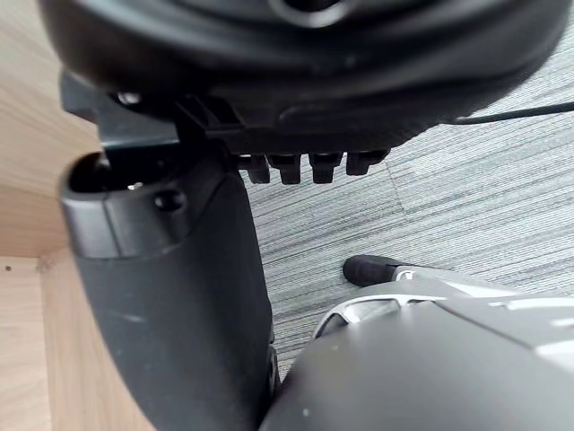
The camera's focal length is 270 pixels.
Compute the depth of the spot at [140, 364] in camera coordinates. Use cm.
5.6
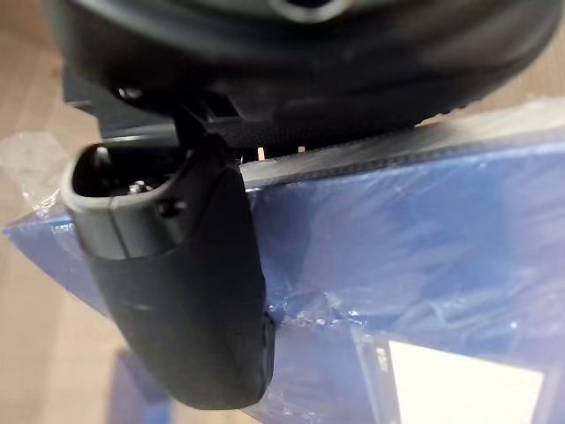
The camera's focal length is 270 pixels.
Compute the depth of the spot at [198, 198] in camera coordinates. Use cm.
5.4
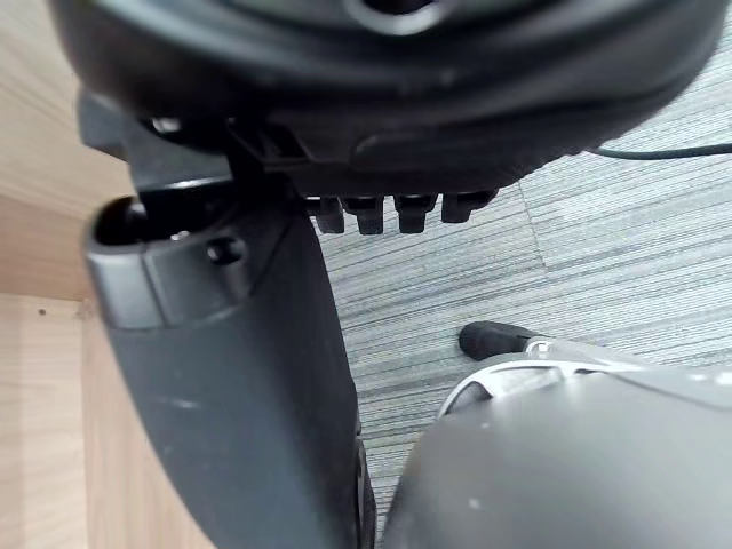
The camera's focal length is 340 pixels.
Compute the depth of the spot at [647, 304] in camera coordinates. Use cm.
50.2
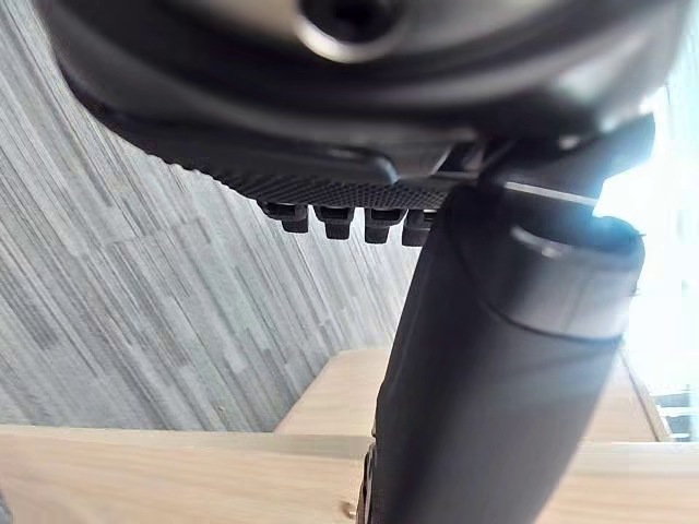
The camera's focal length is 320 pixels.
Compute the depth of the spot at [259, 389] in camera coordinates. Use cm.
93.7
